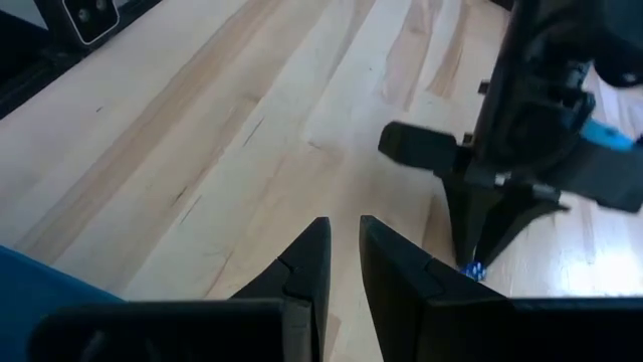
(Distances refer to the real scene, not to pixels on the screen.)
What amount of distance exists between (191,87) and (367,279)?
251mm

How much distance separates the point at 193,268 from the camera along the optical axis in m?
0.213

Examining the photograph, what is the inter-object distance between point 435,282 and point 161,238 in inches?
7.89

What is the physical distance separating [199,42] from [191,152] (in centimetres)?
12.5

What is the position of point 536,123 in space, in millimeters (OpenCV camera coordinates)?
(138, -36, 206)

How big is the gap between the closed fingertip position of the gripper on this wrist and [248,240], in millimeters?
139

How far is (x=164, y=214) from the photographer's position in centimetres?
22.4

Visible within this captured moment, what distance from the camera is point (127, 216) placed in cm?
21.7

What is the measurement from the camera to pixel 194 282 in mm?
209

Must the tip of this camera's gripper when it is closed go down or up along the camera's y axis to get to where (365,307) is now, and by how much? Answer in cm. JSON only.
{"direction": "down", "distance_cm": 7.2}

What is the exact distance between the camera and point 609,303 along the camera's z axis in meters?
0.035

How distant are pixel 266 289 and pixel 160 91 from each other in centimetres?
26.3

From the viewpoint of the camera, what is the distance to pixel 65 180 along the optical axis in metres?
0.218

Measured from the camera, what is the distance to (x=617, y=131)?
0.185 meters

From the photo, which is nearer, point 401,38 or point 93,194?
point 93,194

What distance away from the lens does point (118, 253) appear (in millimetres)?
205

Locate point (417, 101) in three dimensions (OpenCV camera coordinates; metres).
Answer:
(0.106, -0.085, 0.353)

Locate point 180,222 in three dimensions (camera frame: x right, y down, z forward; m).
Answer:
(-0.096, 0.030, 0.225)

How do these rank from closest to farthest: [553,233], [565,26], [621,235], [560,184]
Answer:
[565,26]
[560,184]
[553,233]
[621,235]

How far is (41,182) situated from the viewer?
0.213m

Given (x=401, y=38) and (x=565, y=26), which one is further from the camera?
(x=401, y=38)

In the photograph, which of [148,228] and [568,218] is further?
[568,218]

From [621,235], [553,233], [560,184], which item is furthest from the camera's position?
[621,235]

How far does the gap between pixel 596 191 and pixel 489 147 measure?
0.210ft

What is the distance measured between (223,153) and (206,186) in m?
0.032

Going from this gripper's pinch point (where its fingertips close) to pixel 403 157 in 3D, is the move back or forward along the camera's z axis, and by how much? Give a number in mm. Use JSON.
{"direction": "forward", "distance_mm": 109}

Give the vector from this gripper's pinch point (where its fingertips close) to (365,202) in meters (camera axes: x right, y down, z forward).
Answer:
(0.028, 0.001, 0.164)
